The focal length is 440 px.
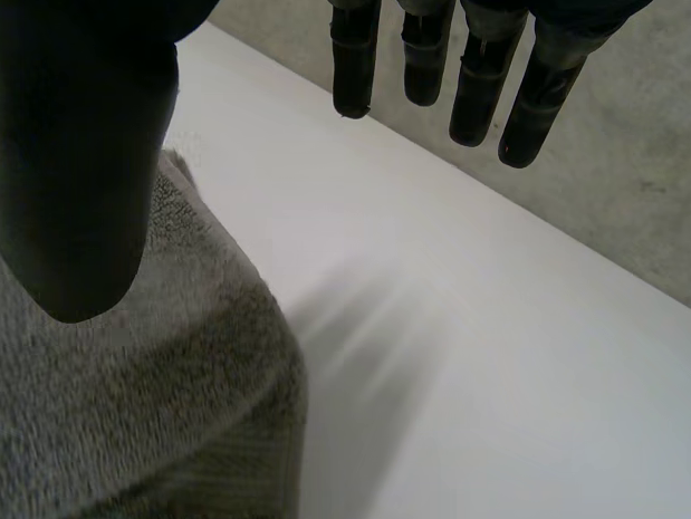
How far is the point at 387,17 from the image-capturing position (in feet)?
2.094

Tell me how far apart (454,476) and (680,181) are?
48.9 centimetres

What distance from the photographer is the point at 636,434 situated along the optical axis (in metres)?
0.391

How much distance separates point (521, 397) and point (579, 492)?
0.251 feet

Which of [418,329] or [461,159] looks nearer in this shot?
[418,329]

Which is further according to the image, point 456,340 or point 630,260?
point 630,260

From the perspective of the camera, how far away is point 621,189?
580 mm

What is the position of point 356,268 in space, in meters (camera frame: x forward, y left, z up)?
(0.411, -0.010, -0.008)

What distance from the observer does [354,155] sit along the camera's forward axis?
565mm

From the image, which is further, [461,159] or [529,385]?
[461,159]

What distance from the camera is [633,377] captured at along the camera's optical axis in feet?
1.463

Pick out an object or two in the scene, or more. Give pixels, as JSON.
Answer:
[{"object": "towel", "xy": [132, 402]}]

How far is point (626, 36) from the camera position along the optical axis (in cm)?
52.0

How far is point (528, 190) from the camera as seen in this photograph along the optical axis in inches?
24.96

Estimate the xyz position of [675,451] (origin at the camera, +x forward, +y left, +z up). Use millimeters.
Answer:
(393, -293, -170)

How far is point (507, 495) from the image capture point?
306mm

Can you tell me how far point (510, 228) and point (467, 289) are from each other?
178 millimetres

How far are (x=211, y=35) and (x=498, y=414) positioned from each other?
72.2 cm
